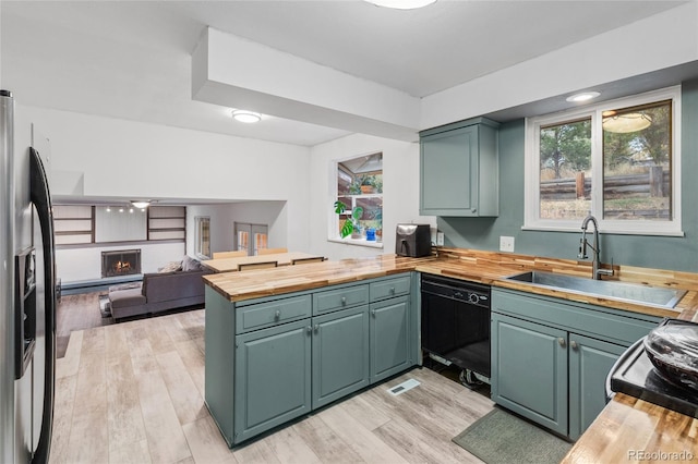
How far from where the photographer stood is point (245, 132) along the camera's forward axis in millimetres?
4488

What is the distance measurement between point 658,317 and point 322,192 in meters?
4.13

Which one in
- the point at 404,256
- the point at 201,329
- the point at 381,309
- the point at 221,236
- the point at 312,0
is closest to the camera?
the point at 312,0

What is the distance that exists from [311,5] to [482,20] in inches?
38.1

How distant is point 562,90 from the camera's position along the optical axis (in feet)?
7.35

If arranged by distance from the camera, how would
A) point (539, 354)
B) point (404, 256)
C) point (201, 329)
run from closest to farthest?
point (539, 354) < point (404, 256) < point (201, 329)

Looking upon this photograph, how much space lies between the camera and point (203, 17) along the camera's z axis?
74.3 inches

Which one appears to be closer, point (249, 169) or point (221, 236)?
point (249, 169)

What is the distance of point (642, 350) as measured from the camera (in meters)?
1.09

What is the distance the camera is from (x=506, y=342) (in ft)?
7.30

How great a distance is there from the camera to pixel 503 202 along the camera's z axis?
9.63 ft

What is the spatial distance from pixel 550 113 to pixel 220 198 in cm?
387

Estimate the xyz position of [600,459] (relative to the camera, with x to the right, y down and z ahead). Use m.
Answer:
(0.52, 0.47, 0.70)

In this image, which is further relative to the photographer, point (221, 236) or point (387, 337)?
point (221, 236)

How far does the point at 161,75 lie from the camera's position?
270 cm

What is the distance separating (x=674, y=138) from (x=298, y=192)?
4301 mm

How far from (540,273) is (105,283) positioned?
955 centimetres

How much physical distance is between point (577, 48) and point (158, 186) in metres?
4.26

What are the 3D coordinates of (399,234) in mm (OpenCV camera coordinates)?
(510, 27, 3400)

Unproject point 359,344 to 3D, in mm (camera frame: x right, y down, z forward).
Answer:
(75, 822, 2465)

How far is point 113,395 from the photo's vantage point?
2.54 m

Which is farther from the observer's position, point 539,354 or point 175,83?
point 175,83

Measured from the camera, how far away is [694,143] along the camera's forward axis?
2002mm
